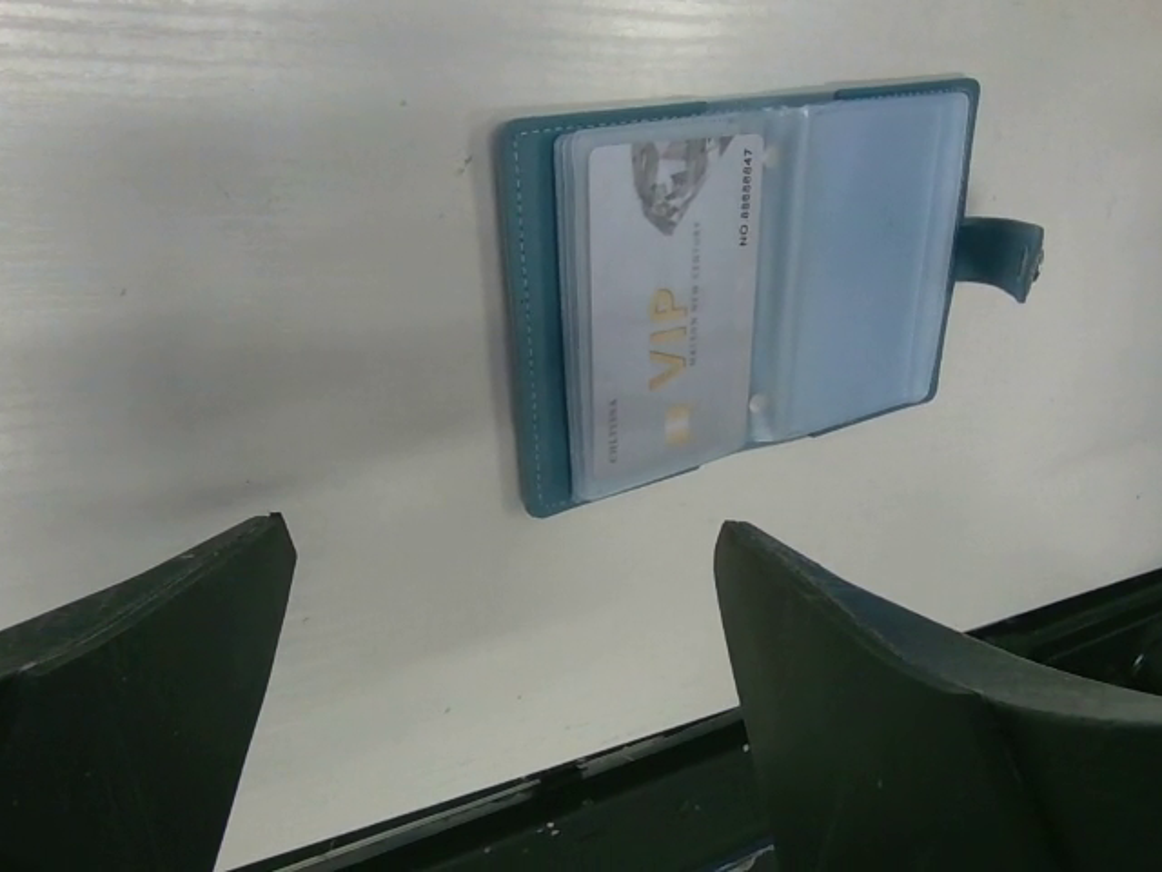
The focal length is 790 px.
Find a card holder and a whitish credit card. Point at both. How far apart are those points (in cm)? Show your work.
Card holder: pixel (741, 240), depth ≈ 21.0 cm
Whitish credit card: pixel (670, 189), depth ≈ 19.5 cm
Gap across the image ≈ 2.3 cm
Depth gap = 21.0 - 19.5 = 1.5 cm
Straight-line distance = sqrt(gap across the image^2 + depth gap^2) = sqrt(2.3^2 + 1.5^2) = 2.7 cm
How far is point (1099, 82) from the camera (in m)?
0.26
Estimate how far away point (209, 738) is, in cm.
11.3
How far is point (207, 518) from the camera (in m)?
0.19
